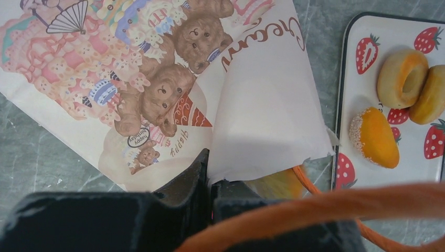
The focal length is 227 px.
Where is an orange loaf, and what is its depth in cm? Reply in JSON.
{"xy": [373, 137], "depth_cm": 33.8}
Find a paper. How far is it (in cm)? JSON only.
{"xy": [157, 79], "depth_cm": 28.2}
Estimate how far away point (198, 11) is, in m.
0.291
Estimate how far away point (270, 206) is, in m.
0.033
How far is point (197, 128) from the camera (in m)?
0.279
